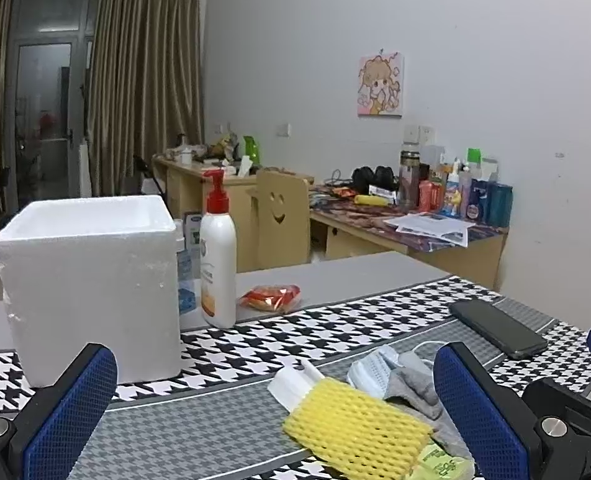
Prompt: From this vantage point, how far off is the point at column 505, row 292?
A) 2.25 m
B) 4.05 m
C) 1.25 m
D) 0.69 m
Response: C) 1.25 m

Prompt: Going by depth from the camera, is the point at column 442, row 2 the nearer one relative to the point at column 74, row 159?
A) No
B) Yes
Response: B) Yes

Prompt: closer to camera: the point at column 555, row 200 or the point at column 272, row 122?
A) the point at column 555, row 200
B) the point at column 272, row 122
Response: A) the point at column 555, row 200

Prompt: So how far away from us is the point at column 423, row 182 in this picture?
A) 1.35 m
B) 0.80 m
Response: A) 1.35 m

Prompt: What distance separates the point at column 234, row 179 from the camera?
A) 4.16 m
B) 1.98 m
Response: B) 1.98 m

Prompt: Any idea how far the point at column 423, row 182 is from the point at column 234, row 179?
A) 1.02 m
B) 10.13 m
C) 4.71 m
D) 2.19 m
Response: A) 1.02 m

